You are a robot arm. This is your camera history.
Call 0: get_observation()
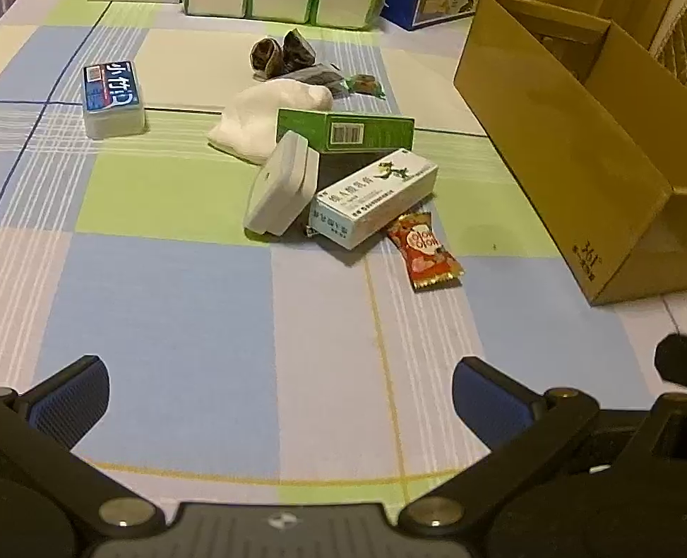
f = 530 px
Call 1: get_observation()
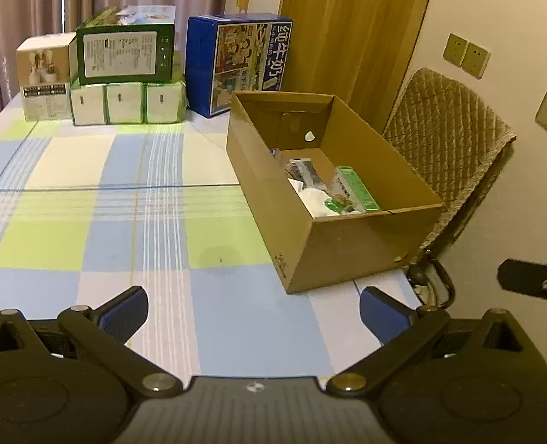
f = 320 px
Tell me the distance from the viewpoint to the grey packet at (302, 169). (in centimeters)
58.3
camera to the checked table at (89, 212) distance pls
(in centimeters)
44.2
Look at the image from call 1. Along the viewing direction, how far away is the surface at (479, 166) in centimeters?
70.6
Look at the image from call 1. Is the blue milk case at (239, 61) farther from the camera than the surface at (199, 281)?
yes
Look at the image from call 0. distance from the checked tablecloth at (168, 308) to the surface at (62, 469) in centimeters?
27.4
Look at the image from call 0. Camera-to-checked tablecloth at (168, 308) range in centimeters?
33.1
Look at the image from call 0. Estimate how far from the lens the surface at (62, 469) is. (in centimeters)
6.7
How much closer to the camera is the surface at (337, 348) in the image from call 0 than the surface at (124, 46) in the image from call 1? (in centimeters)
17.6
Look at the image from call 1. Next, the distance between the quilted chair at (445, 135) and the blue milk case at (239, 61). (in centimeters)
60.2
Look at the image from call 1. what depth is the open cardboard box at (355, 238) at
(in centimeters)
37.2
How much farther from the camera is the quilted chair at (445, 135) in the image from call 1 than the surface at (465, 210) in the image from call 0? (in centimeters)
35.6
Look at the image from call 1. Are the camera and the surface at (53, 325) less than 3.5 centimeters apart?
no
